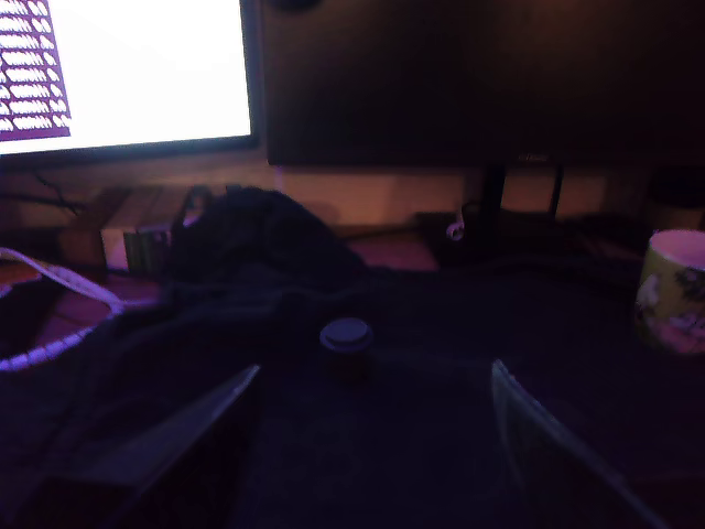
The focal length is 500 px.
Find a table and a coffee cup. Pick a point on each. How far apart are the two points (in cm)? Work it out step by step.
Table: pixel (419, 442), depth: about 30.0 cm
Coffee cup: pixel (672, 291), depth: about 37.4 cm
Gap across the image: about 21.7 cm
Depth gap = 37.4 - 30.0 = 7.4 cm
Straight-line distance = sqrt(gap across the image^2 + depth gap^2) = sqrt(21.7^2 + 7.4^2) = 22.9 cm
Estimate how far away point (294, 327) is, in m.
0.38
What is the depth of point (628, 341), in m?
0.40
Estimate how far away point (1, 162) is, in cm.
38.9
